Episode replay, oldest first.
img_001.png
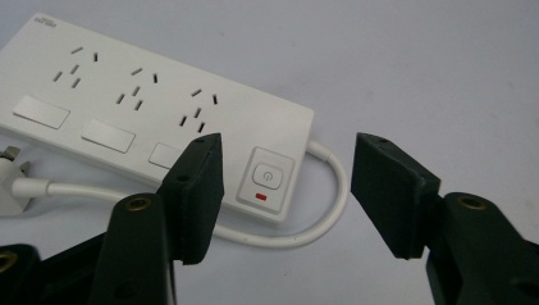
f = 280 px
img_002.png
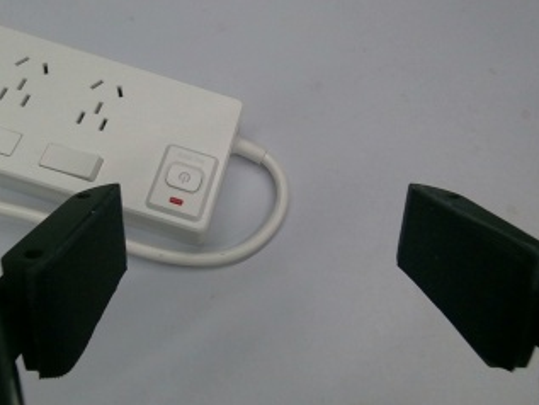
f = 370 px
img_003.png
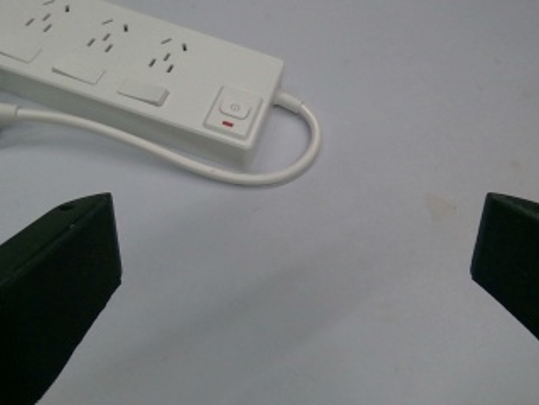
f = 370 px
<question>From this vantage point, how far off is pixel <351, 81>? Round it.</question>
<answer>30 cm</answer>
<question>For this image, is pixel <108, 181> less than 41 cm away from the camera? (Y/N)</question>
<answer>Y</answer>
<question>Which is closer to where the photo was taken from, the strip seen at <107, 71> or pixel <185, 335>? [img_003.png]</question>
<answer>pixel <185, 335></answer>
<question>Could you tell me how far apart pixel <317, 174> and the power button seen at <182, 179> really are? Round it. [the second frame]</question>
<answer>9 cm</answer>
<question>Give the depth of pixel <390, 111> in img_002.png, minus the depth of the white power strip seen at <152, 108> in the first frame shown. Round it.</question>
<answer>9 cm</answer>
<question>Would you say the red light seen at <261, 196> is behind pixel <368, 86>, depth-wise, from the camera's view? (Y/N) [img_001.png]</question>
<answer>N</answer>
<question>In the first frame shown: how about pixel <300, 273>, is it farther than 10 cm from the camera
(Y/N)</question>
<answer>Y</answer>
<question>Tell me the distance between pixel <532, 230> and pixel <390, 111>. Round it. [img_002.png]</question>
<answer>12 cm</answer>
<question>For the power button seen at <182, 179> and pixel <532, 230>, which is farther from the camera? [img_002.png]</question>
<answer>pixel <532, 230></answer>
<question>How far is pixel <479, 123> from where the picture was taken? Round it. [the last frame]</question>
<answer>30 cm</answer>
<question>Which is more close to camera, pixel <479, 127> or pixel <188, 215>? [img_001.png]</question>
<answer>pixel <188, 215></answer>
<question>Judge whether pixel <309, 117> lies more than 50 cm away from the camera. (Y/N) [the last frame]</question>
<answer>N</answer>
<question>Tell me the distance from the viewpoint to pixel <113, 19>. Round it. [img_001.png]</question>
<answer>23 cm</answer>
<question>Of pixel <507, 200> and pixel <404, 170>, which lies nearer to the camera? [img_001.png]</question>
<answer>pixel <404, 170></answer>
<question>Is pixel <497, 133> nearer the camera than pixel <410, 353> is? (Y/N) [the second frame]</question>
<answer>N</answer>
